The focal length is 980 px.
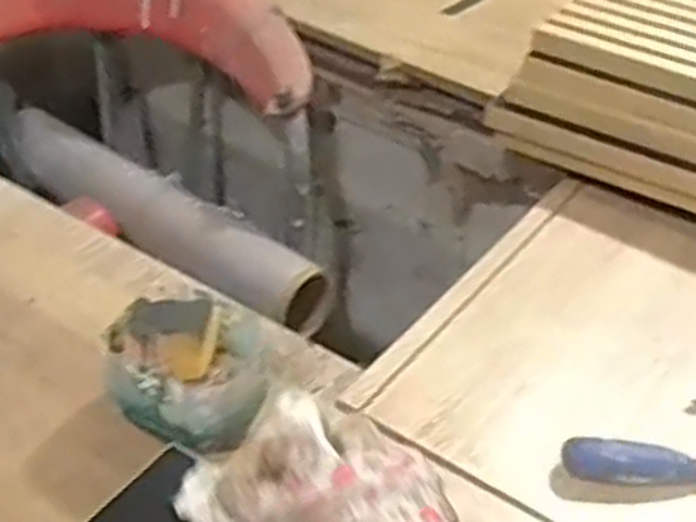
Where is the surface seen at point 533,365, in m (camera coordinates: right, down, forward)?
(0.138, 0.078, 0.731)

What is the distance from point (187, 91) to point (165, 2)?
0.17 m

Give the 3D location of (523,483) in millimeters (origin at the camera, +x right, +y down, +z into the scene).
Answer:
(114, 145, 636)

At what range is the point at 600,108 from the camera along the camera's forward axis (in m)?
0.90

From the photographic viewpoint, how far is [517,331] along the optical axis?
759 millimetres

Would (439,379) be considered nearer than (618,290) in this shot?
Yes

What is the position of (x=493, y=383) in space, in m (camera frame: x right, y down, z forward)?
(0.105, 0.089, 0.711)

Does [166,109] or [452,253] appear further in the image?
[166,109]

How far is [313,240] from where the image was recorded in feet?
4.13

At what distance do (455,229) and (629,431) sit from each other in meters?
0.47

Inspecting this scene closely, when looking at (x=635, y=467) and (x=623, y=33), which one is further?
(x=623, y=33)

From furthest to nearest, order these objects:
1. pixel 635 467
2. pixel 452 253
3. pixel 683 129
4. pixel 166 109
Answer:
pixel 166 109
pixel 452 253
pixel 683 129
pixel 635 467

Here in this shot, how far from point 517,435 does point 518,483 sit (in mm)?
44

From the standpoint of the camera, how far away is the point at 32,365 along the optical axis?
0.67 meters

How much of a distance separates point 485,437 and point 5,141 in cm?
81.7

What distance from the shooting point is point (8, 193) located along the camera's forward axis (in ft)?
2.76

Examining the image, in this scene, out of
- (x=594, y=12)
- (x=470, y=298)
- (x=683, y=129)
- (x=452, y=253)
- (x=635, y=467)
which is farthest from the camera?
(x=452, y=253)

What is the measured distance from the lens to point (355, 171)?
1166 millimetres

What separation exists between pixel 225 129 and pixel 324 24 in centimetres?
23.8

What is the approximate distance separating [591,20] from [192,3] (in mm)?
448

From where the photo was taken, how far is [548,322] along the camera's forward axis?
0.77m

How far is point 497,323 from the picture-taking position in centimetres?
76.4

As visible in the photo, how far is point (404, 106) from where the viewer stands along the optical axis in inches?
42.03
